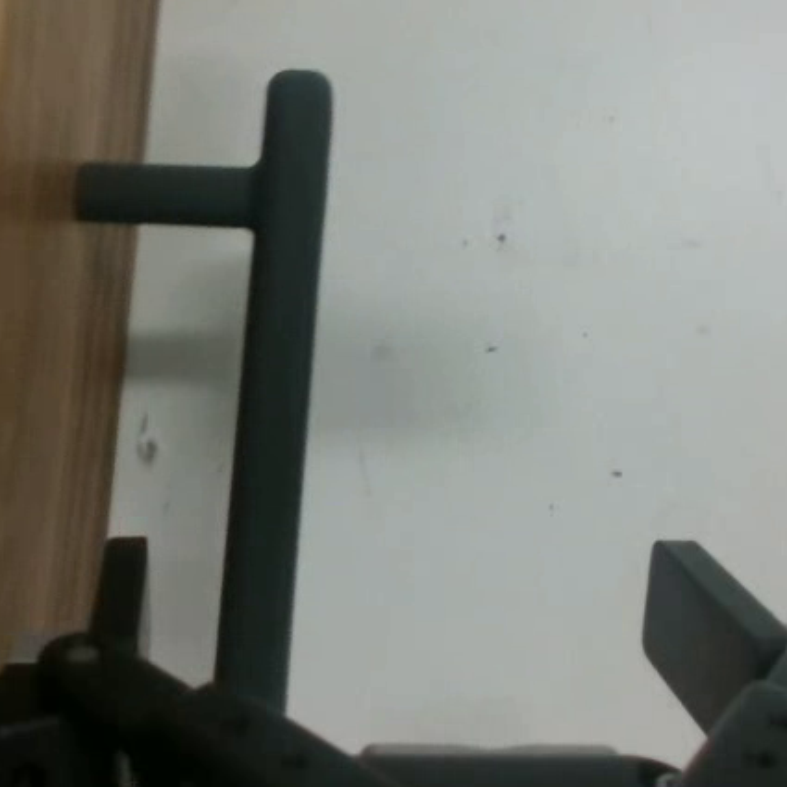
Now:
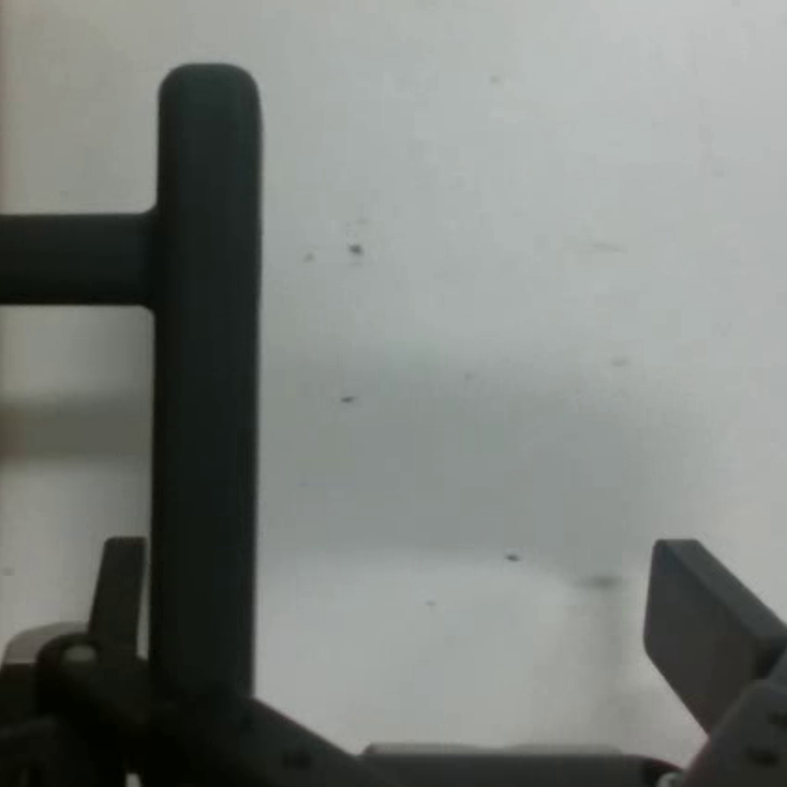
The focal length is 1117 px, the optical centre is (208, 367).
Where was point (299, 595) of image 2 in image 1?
[445, 494]
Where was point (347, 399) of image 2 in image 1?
[489, 349]
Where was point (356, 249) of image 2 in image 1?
[502, 238]
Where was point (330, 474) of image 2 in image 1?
[474, 405]
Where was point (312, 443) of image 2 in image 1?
[460, 381]
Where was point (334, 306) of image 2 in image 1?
[482, 279]
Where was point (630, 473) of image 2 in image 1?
[709, 414]
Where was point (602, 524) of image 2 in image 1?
[686, 452]
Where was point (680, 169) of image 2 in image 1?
[754, 191]
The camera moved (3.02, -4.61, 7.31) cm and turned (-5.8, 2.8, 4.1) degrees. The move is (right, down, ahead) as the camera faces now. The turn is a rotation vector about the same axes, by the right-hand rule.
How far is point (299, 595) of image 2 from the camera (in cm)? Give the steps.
Same point in image 1: (445, 494)
Lens distortion: small
Without the rotation = (445, 494) rotated by (5.8, -2.8, -4.1) degrees = (392, 365)
Disparity in y = 365 - 595 = -230 px
Pixels from centre = 365 - 367 = -2 px
Depth = (focal length * move down - pixels from centre * move ahead) / disparity = (1117 * (-4.61) - (-2) * 7.31) / (-230) = (-5149.37 - (-14.62)) / (-230) = -5134.75 / (-230) = 22.3 cm
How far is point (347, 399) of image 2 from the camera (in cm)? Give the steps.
Same point in image 1: (489, 349)
Lens distortion: small
Without the rotation = (489, 349) rotated by (5.8, -2.8, -4.1) degrees = (427, 218)
Disparity in y = 218 - 399 = -181 px
Pixels from centre = 218 - 367 = -149 px
Depth = (focal length * move down - pixels from centre * move ahead) / disparity = (1117 * (-4.61) - (-149) * 7.31) / (-181) = (-5149.37 - (-1089.19)) / (-181) = -4060.18 / (-181) = 22.4 cm
